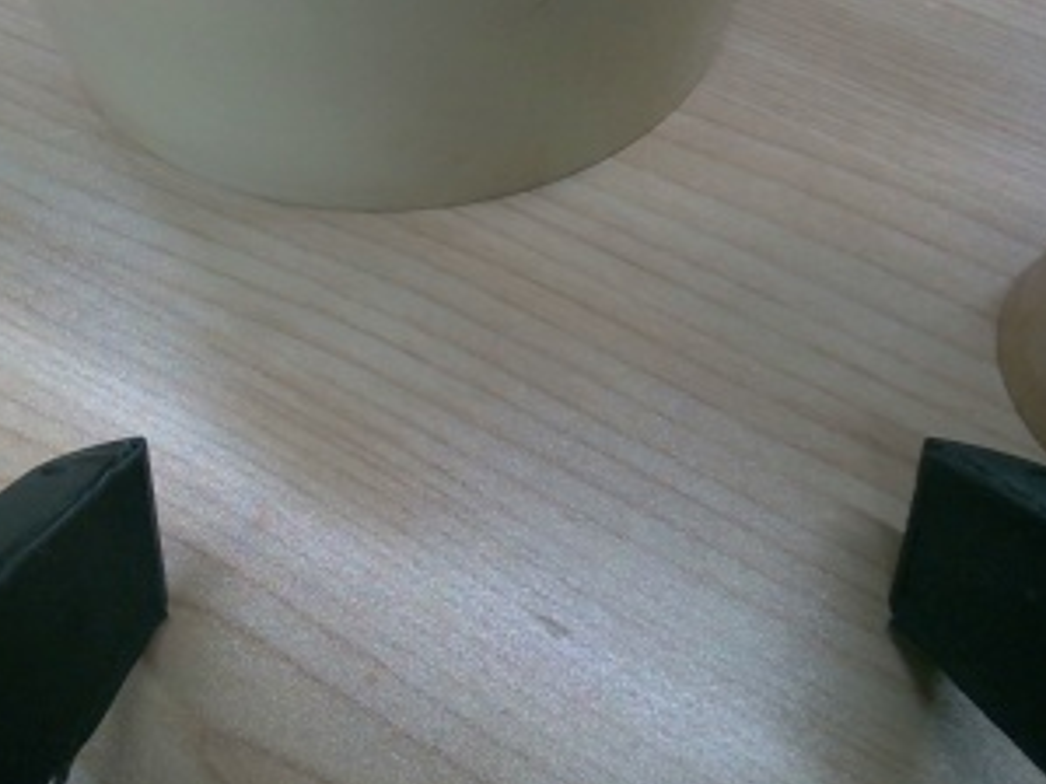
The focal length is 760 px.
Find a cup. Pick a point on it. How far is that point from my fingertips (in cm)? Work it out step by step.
Where the fingertips would meet: pixel (519, 460), depth ≈ 11.2 cm
Cup: pixel (365, 103), depth ≈ 10.8 cm
Ahead = object depth - fingertip depth = 10.8 - 11.2 = -0.4 cm
Right of the fingertips ≈ -2.2 cm
Down from the fingertips ≈ -5.1 cm
Straight-line distance = √(ahead² + right² + down²) = √((-0.4)² + (-2.2)² + (-5.1)²) = 5.6 cm
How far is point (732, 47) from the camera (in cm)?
14.4
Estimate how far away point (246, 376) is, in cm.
11.3
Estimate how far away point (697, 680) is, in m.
0.094
